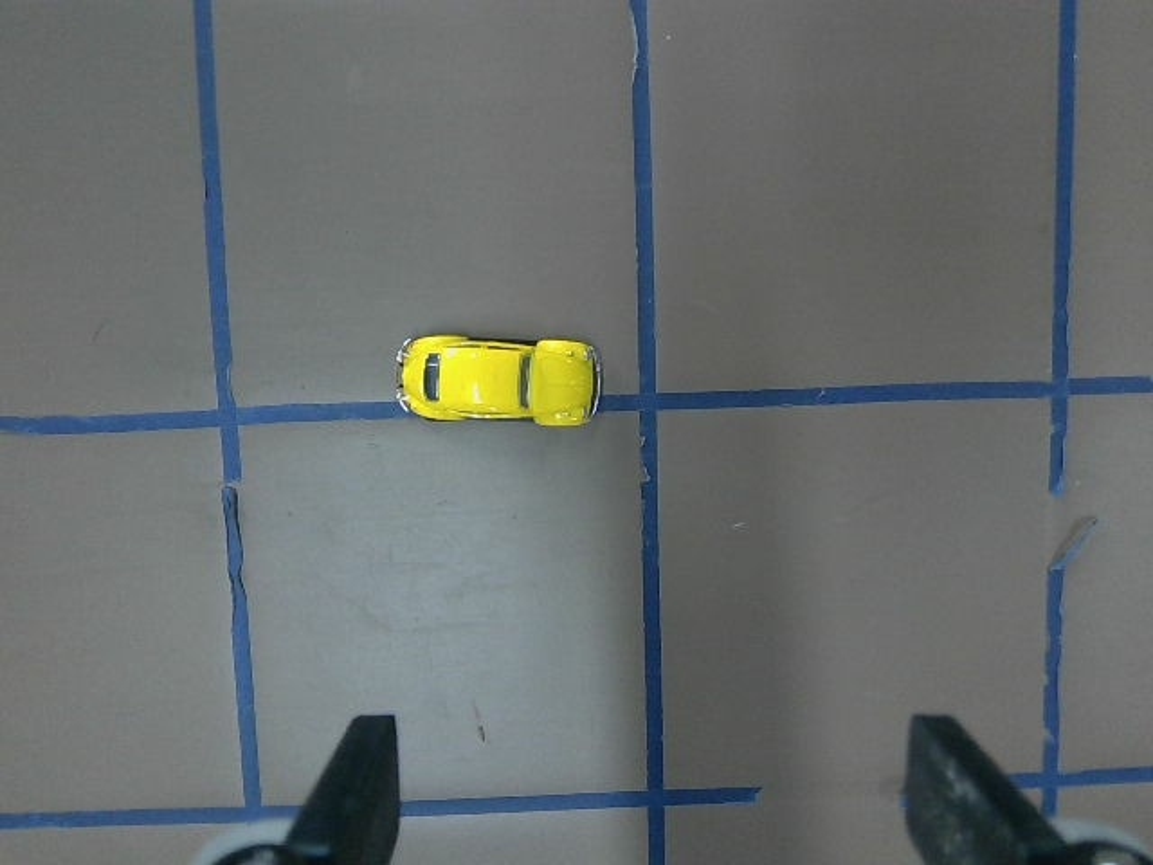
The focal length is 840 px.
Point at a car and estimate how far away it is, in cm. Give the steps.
Location: (451, 377)
Edge pixels: (396, 377), (599, 384)
Size in the image = sqrt((599 - 396)^2 + (384 - 377)^2) = 203 px
True size: about 11.3 cm
Distance from the camera = focal length * true size / size in the image = 840 * 11.3 / 203 = 46.8 cm
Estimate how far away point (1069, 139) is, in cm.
47.5
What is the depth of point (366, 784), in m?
0.126
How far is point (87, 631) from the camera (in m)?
0.488
